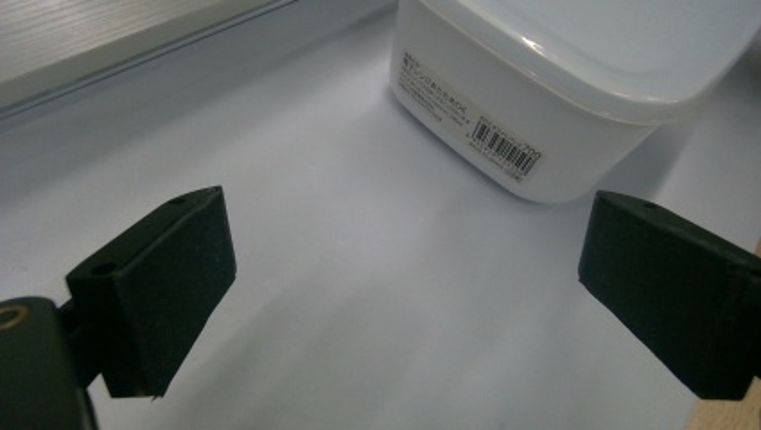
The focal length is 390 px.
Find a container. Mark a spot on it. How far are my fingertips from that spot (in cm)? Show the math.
Where the fingertips would meet: pixel (415, 221), depth ≈ 11.2 cm
Container: pixel (539, 99), depth ≈ 12.2 cm
Ahead = object depth − fingertip depth = 12.2 − 11.2 = 1.0 cm
Right of the fingertips ≈ 4.0 cm
Down from the fingertips ≈ -3.8 cm
Distance = √(ahead² + right² + down²) = √(1.0² + 4.0² + (-3.8)²) = 5.6 cm
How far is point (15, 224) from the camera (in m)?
0.132
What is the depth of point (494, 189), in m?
0.170
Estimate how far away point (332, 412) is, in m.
0.115
